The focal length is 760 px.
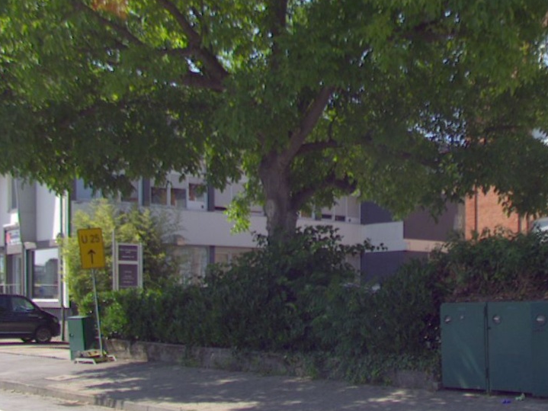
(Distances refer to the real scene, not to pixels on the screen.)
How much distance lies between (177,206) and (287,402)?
28.7 m

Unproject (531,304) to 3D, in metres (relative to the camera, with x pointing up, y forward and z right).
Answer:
(-1.26, 9.72, 3.39)

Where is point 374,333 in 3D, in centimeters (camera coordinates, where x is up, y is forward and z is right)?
(-194, 1163, 157)

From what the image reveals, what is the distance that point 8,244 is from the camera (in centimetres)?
3670

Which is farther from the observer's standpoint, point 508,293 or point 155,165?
point 155,165

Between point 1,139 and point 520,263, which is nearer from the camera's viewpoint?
point 520,263

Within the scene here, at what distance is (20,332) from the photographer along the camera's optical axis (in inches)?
1167

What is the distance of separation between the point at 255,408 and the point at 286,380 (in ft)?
7.80

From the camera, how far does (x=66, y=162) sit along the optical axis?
56.4 ft

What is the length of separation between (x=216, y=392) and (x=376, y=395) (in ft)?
9.27

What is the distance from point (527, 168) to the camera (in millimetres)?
13287

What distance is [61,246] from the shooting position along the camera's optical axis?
99.2 feet

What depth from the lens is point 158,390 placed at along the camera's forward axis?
13.1m

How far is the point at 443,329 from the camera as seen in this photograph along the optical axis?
10.9m

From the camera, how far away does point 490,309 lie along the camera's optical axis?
10.1m

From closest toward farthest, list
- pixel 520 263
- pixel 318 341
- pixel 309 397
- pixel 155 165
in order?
pixel 520 263 → pixel 309 397 → pixel 318 341 → pixel 155 165

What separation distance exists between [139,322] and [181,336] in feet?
6.04

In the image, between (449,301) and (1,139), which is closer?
(449,301)

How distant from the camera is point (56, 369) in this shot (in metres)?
17.8

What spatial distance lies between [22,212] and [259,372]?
23.3 meters

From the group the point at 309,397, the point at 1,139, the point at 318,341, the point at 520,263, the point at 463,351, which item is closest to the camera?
the point at 520,263

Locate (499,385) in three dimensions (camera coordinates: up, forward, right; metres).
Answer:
(-2.34, 9.87, 3.04)

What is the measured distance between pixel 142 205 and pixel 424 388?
25201 mm
